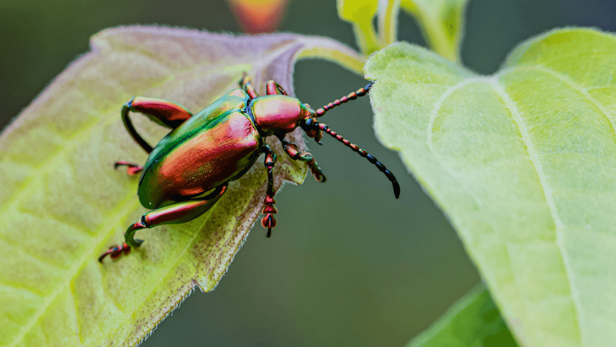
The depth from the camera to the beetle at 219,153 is 0.04 m.
